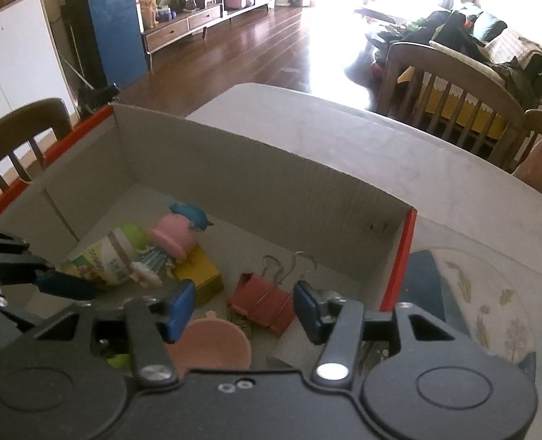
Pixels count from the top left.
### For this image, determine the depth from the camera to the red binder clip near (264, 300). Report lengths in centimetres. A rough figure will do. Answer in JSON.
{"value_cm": 21}

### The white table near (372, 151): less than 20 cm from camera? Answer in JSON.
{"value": false}

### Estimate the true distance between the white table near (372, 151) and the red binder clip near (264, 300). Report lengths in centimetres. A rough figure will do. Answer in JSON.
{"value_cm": 26}

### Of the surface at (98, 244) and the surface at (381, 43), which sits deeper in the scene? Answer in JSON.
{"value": "surface at (381, 43)"}

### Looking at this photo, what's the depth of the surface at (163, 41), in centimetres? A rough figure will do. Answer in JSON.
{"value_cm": 200}

